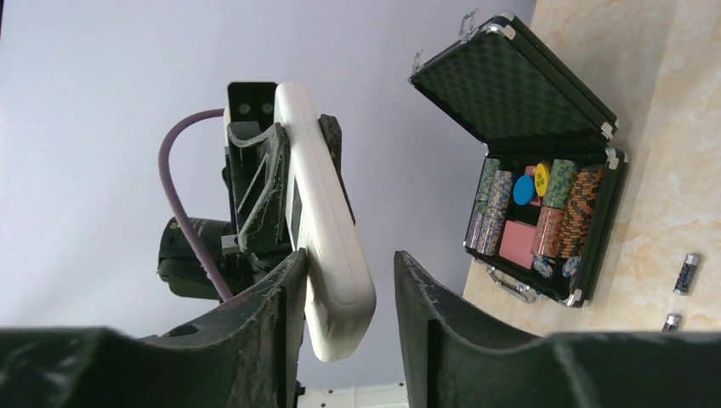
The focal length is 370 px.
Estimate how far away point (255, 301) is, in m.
0.092
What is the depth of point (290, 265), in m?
0.121
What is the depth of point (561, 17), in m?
0.641
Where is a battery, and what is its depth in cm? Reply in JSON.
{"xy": [682, 288], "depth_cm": 36.6}
